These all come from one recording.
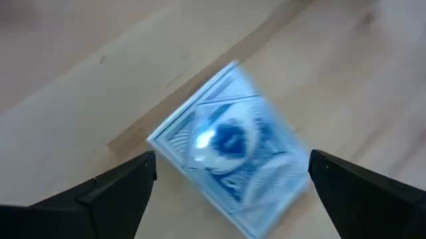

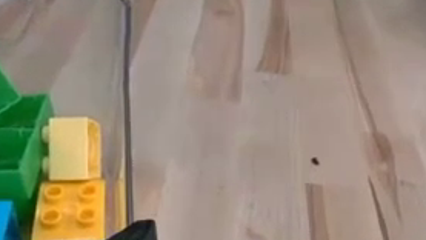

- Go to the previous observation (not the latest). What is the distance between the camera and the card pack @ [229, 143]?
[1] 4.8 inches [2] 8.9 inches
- 1
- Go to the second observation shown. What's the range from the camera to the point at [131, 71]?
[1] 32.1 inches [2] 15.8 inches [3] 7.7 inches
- 2
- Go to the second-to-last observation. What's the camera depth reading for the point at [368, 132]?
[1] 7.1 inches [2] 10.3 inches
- 1
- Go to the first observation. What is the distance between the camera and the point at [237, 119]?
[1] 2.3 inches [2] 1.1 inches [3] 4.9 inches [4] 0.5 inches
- 3
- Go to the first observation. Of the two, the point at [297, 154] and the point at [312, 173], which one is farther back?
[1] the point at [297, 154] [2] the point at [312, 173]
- 1
